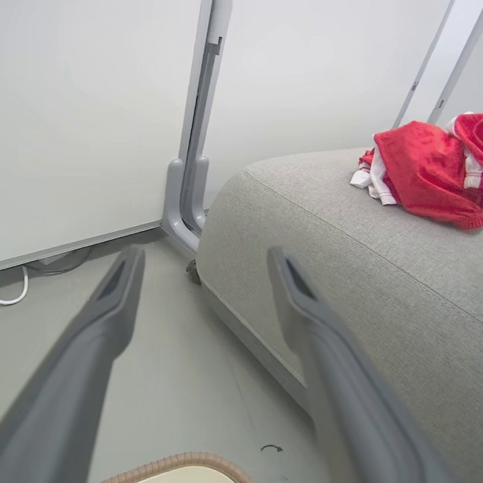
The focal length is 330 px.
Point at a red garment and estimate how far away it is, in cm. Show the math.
Pixel: (443, 195)
Edges: (439, 128), (464, 229)
Size in pixels = sqrt((464 - 439)^2 + (229 - 128)^2) = 104 px
True size: about 13.0 cm
Distance = focal length * true size / size in pixels = 330 * 13.0 / 104 = 41.2 cm
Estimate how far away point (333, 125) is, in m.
1.114
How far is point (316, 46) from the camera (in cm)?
85.1
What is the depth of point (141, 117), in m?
0.643
